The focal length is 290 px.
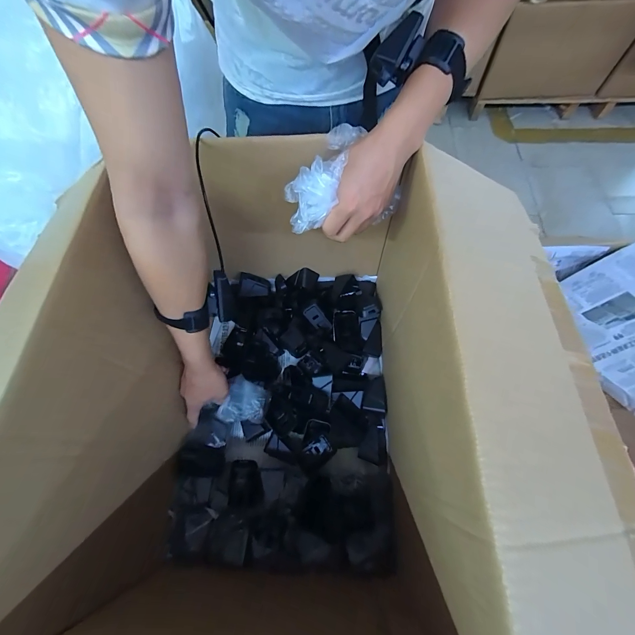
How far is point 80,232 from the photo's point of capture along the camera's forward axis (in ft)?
0.986

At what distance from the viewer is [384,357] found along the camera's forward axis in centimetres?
55.9

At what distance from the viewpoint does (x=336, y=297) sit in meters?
0.564

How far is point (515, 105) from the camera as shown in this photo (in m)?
1.563

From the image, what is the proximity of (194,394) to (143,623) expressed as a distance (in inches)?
11.44

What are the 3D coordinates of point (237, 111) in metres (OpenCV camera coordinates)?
(-0.123, -0.318, 0.454)

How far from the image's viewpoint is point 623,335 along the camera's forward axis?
25.23 inches

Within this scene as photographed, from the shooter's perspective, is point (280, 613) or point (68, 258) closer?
point (68, 258)

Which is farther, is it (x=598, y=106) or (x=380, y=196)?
(x=598, y=106)

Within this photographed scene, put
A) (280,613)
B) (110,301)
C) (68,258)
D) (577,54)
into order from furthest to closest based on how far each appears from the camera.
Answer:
1. (577,54)
2. (280,613)
3. (110,301)
4. (68,258)

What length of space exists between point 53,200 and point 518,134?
1.934 meters

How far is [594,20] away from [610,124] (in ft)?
1.554

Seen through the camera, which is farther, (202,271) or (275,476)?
(275,476)

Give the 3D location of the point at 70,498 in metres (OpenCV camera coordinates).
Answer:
(-0.244, 0.178, 0.289)

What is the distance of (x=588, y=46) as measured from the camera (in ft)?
4.456

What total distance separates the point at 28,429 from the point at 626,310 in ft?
3.412

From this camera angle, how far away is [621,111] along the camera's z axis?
1498mm

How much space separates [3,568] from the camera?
0.748 feet

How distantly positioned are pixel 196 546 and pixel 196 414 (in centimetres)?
18.8

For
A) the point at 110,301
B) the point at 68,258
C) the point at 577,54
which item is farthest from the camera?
the point at 577,54

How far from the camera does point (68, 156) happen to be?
386 millimetres

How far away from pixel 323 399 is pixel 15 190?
0.539 metres

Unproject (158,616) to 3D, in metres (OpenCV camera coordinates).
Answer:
(-0.212, 0.400, 0.394)
